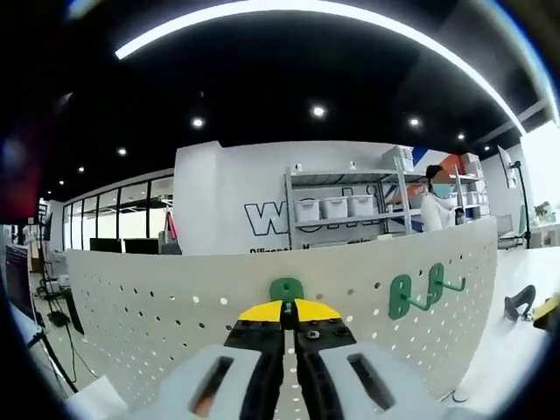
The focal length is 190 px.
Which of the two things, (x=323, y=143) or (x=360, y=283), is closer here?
(x=360, y=283)

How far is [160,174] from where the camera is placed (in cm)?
307.9

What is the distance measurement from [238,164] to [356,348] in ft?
9.241

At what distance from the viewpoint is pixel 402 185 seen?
2.010m

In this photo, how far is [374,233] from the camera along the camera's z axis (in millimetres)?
2559

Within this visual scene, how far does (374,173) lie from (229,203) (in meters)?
2.026

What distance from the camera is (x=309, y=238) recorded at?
2539 mm

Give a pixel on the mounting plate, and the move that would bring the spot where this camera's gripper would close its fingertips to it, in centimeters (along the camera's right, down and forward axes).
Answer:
(175, 303), offset (-9.5, 2.9, 0.7)

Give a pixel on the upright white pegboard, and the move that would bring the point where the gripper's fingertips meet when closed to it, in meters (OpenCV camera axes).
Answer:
(157, 297), offset (-0.116, 0.028, 0.007)

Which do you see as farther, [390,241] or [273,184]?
[273,184]

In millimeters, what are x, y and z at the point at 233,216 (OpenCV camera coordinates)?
(-727, 29, 2556)

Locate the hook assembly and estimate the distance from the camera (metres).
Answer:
(286, 290), 0.130 metres

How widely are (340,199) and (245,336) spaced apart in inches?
81.64

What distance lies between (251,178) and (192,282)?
2597mm

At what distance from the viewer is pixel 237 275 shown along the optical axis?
0.135 meters

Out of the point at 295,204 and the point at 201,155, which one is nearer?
the point at 295,204

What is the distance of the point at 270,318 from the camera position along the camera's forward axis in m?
0.090

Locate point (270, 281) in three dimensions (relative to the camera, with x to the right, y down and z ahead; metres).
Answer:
(-0.010, 0.051, 0.135)

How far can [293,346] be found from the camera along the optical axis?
128 mm

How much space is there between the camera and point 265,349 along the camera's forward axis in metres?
0.065
